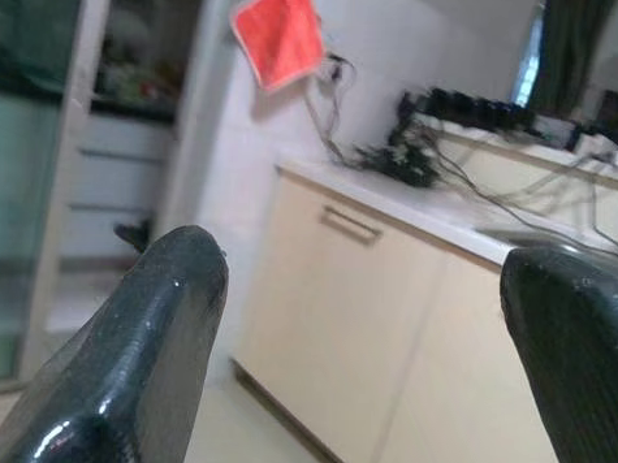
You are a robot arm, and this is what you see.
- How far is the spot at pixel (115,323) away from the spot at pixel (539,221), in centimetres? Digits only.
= 139.8
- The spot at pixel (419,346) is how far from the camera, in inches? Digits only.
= 46.3
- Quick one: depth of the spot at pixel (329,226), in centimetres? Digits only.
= 135.7
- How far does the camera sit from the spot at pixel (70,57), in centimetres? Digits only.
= 117.4
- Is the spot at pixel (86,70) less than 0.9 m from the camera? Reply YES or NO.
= NO
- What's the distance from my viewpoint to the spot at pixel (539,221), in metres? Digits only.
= 1.327
